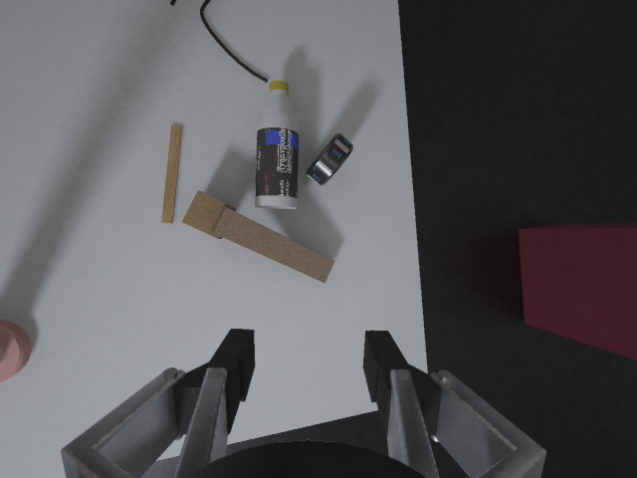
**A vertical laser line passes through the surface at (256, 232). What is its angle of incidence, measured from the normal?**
16°

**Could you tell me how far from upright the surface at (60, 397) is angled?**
90°

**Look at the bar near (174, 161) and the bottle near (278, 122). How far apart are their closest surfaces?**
118 mm

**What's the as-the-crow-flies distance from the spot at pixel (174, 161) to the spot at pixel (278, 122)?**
177 mm

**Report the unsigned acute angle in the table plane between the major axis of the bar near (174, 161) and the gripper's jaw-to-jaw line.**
85°

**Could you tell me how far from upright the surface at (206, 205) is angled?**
90°

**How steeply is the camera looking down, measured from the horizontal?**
78°

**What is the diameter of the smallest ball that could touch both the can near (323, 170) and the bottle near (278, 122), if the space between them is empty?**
13 mm

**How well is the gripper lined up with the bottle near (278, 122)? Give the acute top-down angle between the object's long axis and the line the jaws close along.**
89°

